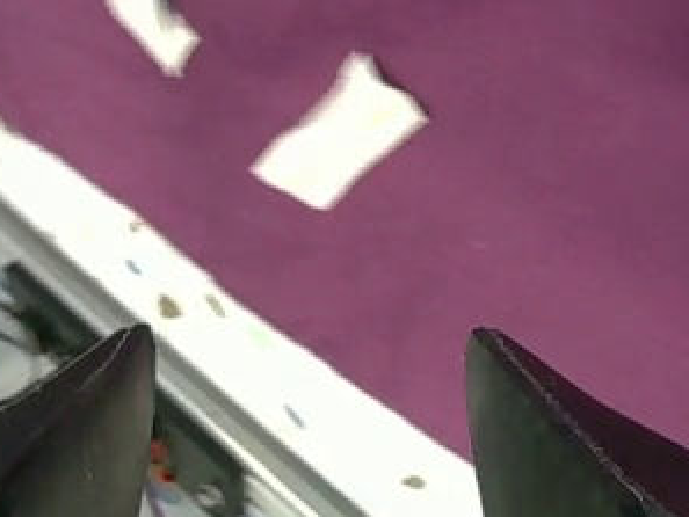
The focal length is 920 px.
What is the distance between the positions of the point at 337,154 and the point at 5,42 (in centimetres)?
19.2

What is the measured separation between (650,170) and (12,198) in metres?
0.382

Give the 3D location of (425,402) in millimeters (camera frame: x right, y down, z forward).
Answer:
(26, 47, 300)

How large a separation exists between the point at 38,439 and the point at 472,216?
0.515 ft

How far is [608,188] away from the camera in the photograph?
0.655 feet

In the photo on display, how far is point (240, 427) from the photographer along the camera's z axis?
0.434m

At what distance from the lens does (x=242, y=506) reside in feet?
1.590

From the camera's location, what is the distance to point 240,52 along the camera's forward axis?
0.865 ft

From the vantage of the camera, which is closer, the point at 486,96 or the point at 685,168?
the point at 685,168

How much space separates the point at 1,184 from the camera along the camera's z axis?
1.592ft

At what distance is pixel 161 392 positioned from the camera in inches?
18.65

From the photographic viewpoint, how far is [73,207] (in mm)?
430

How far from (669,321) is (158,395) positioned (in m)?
0.324

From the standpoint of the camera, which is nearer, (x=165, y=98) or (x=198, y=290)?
(x=165, y=98)

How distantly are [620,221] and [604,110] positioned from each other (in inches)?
1.08

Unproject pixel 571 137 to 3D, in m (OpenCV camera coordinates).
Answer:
(0.049, -0.026, 0.199)

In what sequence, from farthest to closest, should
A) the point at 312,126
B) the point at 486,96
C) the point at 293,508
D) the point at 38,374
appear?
the point at 38,374, the point at 293,508, the point at 312,126, the point at 486,96

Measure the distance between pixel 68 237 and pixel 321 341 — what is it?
0.191 metres

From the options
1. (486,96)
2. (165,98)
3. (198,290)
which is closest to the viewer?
(486,96)

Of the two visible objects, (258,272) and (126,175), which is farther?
(126,175)

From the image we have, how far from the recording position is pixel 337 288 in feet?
0.978

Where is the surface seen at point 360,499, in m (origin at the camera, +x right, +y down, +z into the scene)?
(0.007, 0.101, 0.387)

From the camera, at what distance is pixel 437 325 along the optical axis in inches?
10.73
